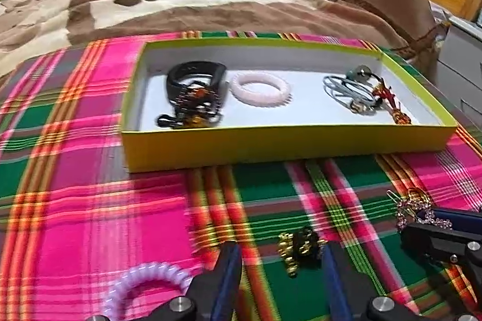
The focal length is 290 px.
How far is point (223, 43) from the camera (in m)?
0.273
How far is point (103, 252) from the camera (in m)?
0.130
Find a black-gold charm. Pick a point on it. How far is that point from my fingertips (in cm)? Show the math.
Where the fingertips would meet: pixel (283, 249), depth ≈ 13.1 cm
Black-gold charm: pixel (301, 249), depth ≈ 14.8 cm
Forward = object depth - fingertip depth = 14.8 - 13.1 = 1.7 cm
Right of the fingertips ≈ 0.9 cm
Down from the fingertips ≈ 0.5 cm
Distance = √(forward² + right² + down²) = √(1.7² + 0.9² + 0.5²) = 2.0 cm
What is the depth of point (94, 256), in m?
0.128
